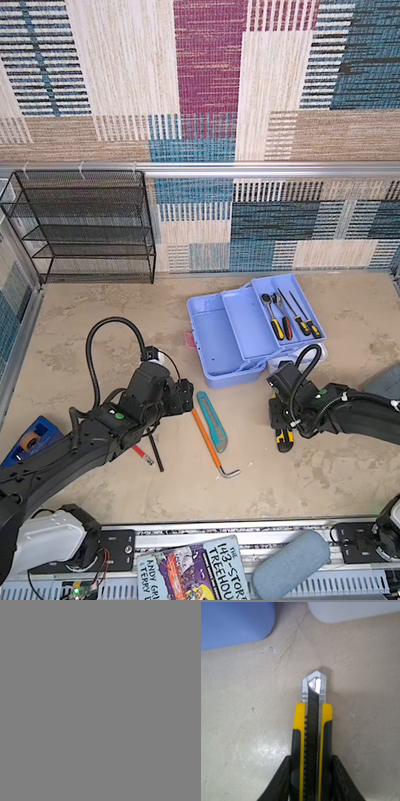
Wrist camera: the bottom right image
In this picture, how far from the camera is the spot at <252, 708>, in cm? 10.8 cm
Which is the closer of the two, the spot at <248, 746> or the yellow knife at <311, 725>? The yellow knife at <311, 725>
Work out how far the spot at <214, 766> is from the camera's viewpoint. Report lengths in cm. 11.9 cm
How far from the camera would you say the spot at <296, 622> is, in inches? 3.7 in
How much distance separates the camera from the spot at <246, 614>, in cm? 7.2 cm
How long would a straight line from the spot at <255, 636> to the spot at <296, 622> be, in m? 0.034 m
